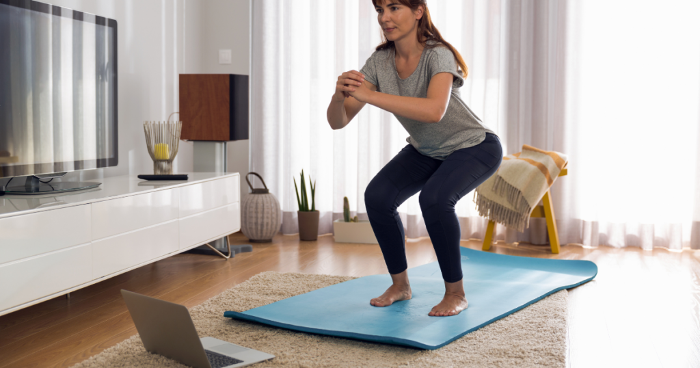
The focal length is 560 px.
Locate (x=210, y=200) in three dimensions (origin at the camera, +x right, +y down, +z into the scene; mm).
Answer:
(-708, 85, 2867)

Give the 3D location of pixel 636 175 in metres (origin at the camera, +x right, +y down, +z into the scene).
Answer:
(1.80, -0.05, 3.54)

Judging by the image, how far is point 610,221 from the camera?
3576 millimetres

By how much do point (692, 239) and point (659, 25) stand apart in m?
1.33

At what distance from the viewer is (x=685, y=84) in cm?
344

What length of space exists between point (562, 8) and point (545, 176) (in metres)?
1.12

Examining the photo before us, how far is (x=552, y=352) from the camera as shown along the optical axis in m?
1.64

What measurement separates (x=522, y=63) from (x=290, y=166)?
171 cm

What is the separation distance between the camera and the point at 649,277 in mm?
2746

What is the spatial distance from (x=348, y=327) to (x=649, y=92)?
2.72 m

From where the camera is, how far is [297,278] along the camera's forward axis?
259cm

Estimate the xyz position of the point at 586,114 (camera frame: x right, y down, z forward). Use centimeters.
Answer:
(152, -44, 360)

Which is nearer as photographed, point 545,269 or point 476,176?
point 476,176

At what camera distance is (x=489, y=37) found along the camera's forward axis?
3652 millimetres

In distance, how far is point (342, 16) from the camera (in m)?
3.86

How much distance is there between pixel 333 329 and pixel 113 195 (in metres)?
1.01

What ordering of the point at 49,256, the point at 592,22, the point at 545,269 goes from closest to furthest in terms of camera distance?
1. the point at 49,256
2. the point at 545,269
3. the point at 592,22

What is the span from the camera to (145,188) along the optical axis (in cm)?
239

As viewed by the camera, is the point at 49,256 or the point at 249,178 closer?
the point at 49,256

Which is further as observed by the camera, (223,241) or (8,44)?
(223,241)

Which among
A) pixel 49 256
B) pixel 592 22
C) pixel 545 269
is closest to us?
pixel 49 256

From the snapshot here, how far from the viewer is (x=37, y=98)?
2.18 metres

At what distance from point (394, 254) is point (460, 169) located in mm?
407
